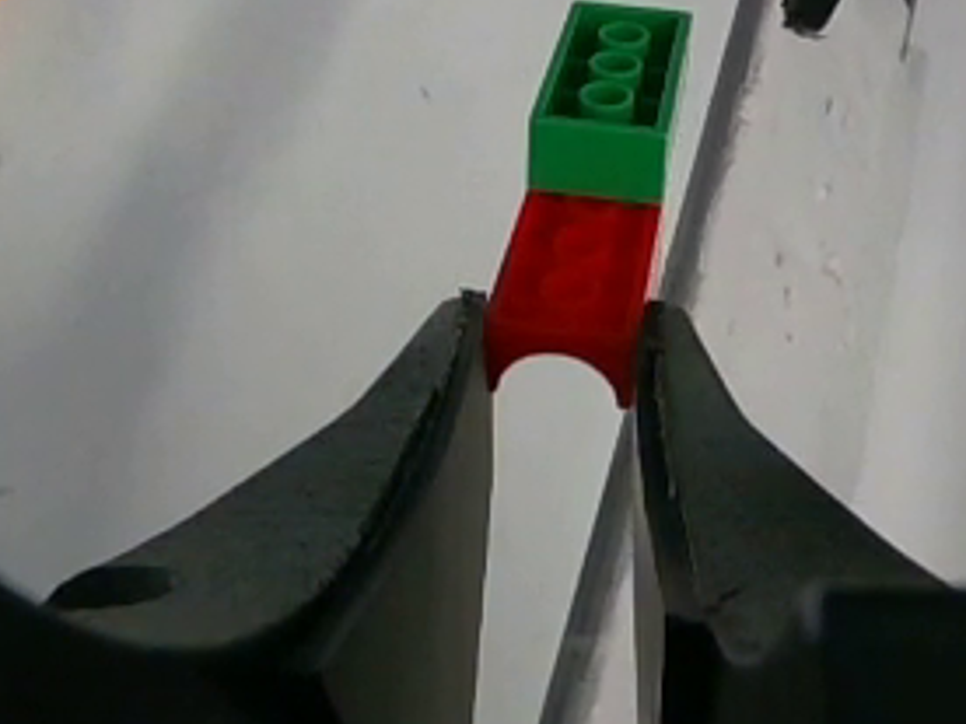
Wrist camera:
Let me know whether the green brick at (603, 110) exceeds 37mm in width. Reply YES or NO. NO.
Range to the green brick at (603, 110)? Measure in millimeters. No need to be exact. 156mm.
